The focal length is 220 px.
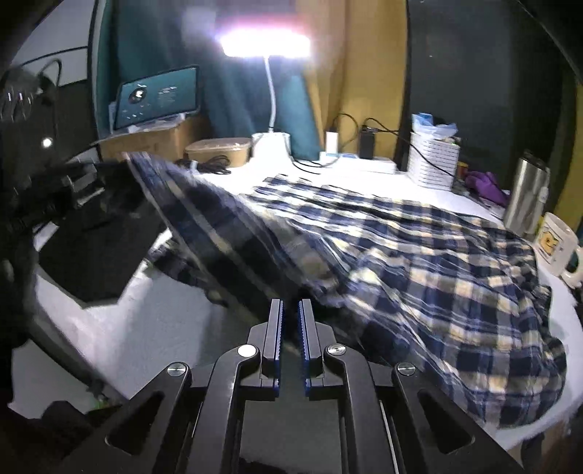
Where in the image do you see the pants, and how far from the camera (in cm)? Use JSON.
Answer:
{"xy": [419, 263], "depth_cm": 18.6}

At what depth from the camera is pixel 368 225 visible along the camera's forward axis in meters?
0.283

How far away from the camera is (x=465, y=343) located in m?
0.119

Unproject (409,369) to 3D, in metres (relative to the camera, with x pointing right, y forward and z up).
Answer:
(0.041, 0.061, -0.041)

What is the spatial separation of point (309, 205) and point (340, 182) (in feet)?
0.464

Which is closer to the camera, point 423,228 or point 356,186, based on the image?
point 423,228

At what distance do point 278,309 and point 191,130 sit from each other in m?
0.577

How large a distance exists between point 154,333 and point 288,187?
0.316 metres

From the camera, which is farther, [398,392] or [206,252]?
[206,252]

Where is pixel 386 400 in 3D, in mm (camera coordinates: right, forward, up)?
(33, 58, -51)

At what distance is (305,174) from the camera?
468mm

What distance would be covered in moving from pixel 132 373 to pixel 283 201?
11.90 inches

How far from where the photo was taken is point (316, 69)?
0.362 m

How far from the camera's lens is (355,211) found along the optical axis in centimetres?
31.6

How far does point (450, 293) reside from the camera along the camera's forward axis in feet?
0.506

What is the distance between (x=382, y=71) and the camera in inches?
13.98

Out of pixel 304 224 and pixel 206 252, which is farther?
pixel 304 224

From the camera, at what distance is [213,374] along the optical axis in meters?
0.062
